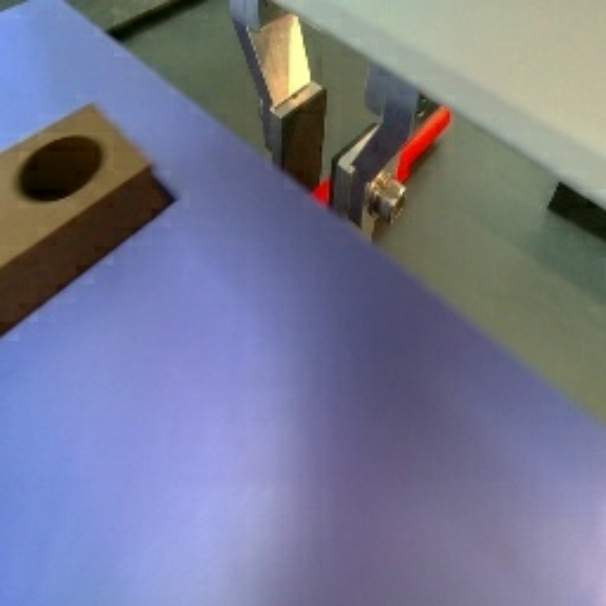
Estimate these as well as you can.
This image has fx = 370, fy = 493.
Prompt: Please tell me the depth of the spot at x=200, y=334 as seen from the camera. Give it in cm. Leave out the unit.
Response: 7

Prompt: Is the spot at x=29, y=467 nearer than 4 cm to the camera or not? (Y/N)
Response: N

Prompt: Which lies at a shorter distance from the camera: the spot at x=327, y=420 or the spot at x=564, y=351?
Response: spot at x=327, y=420

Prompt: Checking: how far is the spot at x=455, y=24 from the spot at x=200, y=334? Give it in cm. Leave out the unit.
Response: 6

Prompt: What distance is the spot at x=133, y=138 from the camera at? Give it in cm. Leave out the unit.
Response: 11

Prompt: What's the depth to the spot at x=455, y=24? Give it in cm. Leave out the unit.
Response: 6

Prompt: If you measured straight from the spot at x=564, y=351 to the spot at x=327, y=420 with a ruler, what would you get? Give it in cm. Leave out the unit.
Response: 11

